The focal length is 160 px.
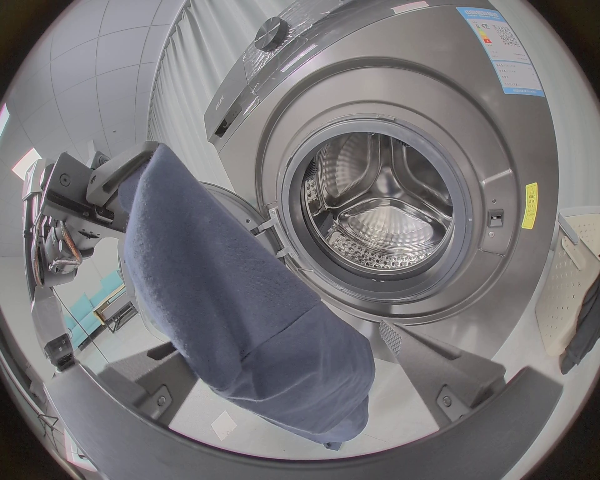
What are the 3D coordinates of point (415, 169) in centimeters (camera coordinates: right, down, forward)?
(31.1, -19.0, 36.3)

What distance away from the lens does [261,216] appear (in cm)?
35.9

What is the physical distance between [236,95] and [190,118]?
5.136 feet

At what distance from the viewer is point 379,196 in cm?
47.1

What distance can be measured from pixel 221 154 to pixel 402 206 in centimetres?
53.0

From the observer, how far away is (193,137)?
4.051ft

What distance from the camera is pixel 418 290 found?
0.230 m

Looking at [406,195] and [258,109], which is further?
[406,195]

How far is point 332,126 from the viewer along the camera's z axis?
187 millimetres

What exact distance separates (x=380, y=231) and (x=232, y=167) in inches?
18.92

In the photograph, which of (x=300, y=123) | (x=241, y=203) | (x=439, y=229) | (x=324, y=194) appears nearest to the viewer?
(x=300, y=123)

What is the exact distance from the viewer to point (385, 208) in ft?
1.572

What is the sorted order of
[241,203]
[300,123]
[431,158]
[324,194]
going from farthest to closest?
1. [324,194]
2. [241,203]
3. [300,123]
4. [431,158]

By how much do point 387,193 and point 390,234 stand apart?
5.34 inches

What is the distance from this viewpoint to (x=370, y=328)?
13.79 inches

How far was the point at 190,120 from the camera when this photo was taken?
1.128 meters

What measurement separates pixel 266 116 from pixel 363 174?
34.2 centimetres

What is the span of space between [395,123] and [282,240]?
32.0 centimetres

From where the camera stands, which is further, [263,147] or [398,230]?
[398,230]

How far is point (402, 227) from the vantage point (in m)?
0.467

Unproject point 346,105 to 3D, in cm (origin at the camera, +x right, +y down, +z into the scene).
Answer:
(5.9, -17.2, 16.7)

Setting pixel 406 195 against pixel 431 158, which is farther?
pixel 406 195

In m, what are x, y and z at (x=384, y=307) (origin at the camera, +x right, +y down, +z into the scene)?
(0.174, 0.140, 0.297)
